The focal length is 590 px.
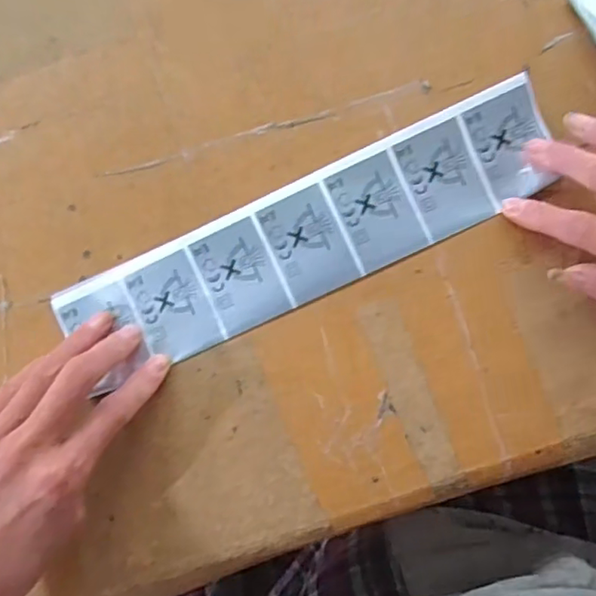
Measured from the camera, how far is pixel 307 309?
33.0 centimetres

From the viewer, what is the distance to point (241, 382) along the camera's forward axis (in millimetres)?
326

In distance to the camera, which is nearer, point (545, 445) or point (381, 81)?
point (545, 445)

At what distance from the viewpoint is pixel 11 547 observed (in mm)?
263

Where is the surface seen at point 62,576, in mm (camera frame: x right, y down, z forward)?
(-127, 150, 317)

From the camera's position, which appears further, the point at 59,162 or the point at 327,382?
the point at 59,162

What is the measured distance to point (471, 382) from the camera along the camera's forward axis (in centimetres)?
31.6

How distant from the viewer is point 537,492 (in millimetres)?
430

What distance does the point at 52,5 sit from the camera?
1.199 feet

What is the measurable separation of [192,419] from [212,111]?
181mm

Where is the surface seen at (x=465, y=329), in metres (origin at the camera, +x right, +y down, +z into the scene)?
(0.092, 0.017, 0.321)

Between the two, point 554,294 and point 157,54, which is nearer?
point 554,294

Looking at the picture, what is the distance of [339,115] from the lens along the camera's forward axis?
0.346 meters

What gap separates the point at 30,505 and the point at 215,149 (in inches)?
8.35

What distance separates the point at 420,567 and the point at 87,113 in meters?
0.343

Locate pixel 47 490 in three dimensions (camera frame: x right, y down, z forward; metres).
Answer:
(-0.113, 0.087, 0.264)

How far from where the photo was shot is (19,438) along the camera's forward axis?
0.893 ft

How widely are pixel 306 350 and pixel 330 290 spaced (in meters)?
0.036

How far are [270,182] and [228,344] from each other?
0.098m

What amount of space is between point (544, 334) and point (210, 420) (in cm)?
18.8

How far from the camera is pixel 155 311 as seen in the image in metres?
0.335
